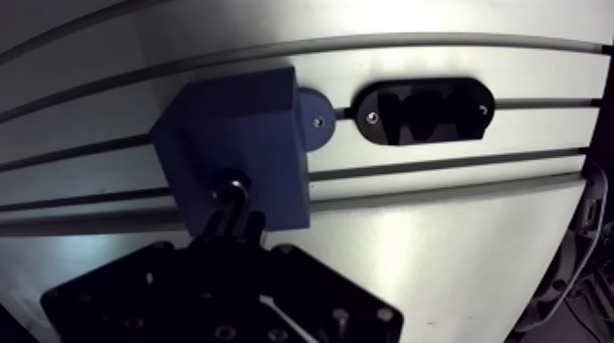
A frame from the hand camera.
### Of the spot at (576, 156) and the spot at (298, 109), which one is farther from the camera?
the spot at (576, 156)

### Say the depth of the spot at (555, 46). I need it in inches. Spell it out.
eight inches

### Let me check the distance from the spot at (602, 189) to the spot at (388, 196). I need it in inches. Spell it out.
nine inches

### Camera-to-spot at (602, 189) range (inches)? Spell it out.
ten inches

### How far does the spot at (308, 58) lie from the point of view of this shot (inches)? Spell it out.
eight inches

